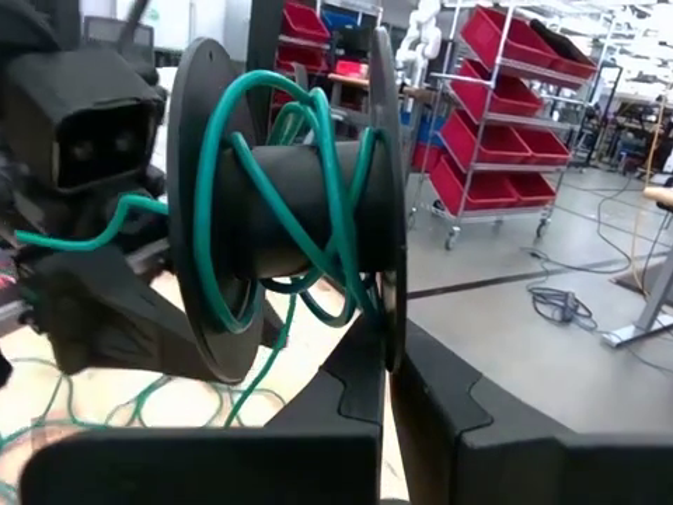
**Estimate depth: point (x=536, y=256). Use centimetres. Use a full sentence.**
In camera coordinates, point (x=536, y=256) has a depth of 329.8 centimetres.

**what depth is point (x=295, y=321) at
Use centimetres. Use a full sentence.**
From where the picture was taken, point (x=295, y=321) is about 54.1 centimetres away.

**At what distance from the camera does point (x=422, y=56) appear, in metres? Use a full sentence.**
The z-distance from the camera to point (x=422, y=56) is 3.289 metres.

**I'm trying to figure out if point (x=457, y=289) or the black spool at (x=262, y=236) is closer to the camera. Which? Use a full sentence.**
For point (x=457, y=289) versus the black spool at (x=262, y=236), closer to the camera is the black spool at (x=262, y=236).

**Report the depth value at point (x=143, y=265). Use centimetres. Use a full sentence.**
In camera coordinates, point (x=143, y=265) has a depth of 21.3 centimetres.

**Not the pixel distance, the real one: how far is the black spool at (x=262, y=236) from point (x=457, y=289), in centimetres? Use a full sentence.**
The black spool at (x=262, y=236) and point (x=457, y=289) are 254.6 centimetres apart.

